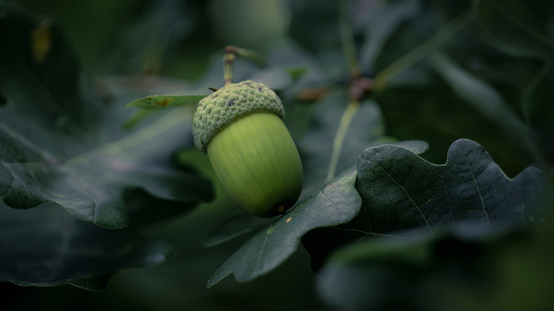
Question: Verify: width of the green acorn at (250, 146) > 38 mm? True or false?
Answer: false

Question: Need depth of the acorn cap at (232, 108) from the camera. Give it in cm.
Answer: Depth: 9.4 cm.

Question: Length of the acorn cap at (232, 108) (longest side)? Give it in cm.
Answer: Approximately 1.8 cm.

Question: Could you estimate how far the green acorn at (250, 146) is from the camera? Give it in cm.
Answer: About 8.9 cm.

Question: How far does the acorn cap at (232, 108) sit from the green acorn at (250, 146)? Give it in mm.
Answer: Looks like 10 mm.

